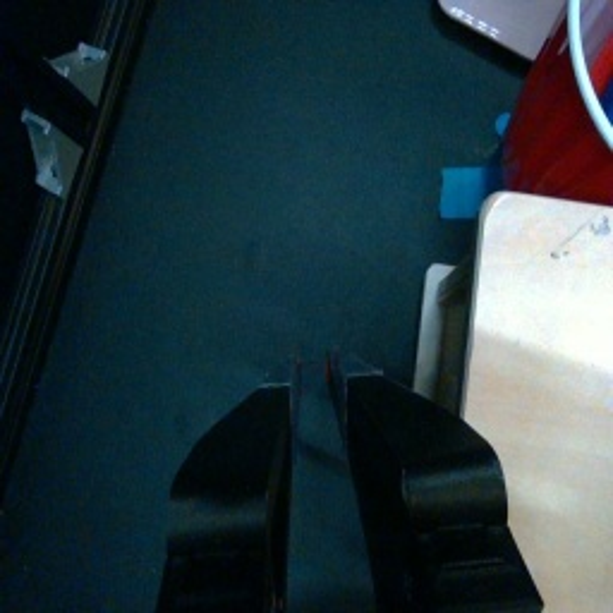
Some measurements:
Depth of the spot at pixel <506, 427> from the viewer in cm? Roughly is fine. Spell it out.
Thirteen centimetres
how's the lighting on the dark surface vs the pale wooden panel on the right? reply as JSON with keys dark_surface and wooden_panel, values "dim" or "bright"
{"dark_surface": "dim", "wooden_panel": "bright"}
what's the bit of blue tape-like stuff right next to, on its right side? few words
the red object
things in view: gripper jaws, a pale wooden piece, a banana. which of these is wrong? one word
banana
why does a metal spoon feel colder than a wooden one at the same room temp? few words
metal conducts heat away faster
Range to the point at <549, 360> in cm? Roughly is fine. Spell it out.
Thirteen centimetres
